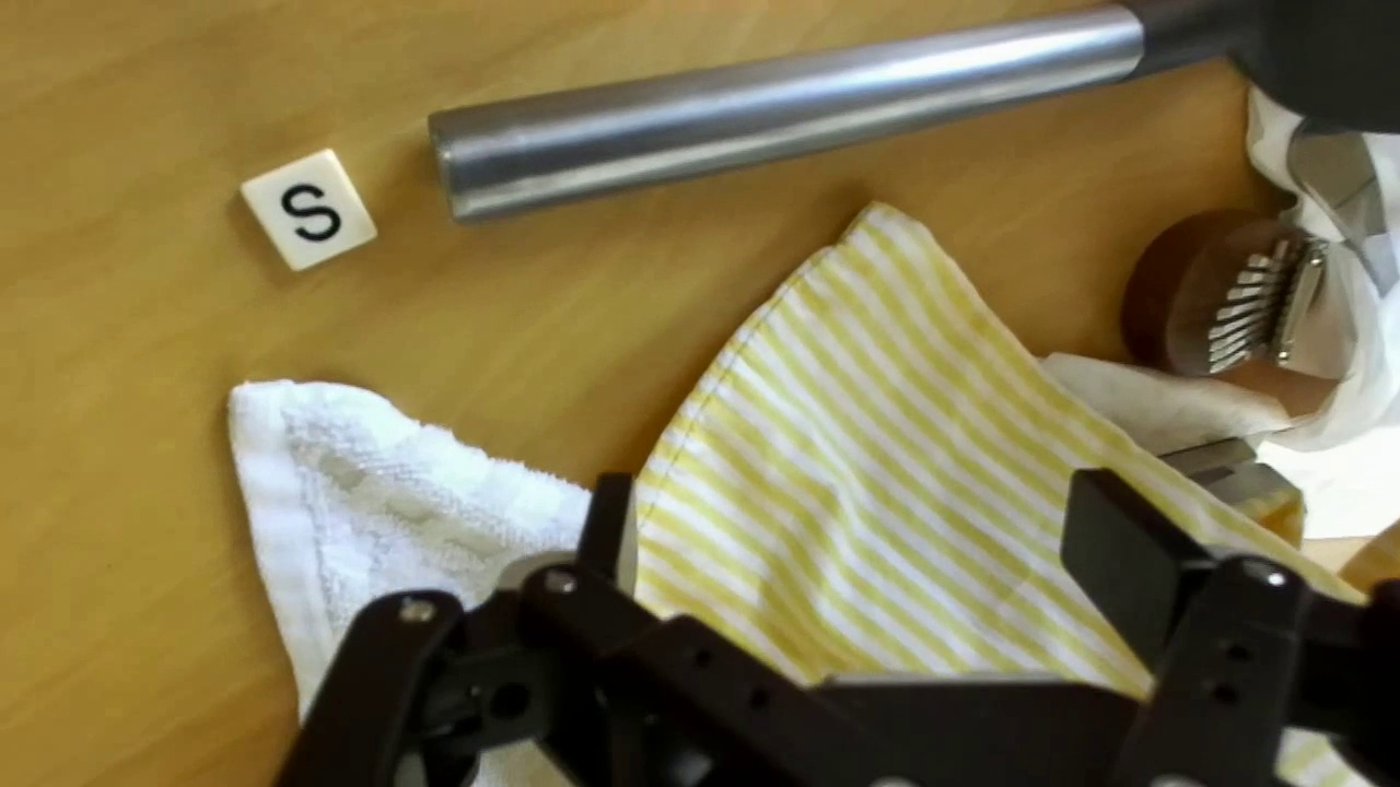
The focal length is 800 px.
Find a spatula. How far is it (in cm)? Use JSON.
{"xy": [788, 109], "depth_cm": 16.2}
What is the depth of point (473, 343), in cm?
18.6
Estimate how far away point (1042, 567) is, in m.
0.223
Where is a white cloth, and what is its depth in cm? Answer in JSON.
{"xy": [416, 504], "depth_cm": 18.2}
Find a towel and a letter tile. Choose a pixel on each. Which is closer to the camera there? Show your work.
Towel: at (875, 437), depth ≈ 22.2 cm
Letter tile: at (308, 211), depth ≈ 15.9 cm
Compare the depths: 15.9 < 22.2
Answer: letter tile
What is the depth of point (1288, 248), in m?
0.249
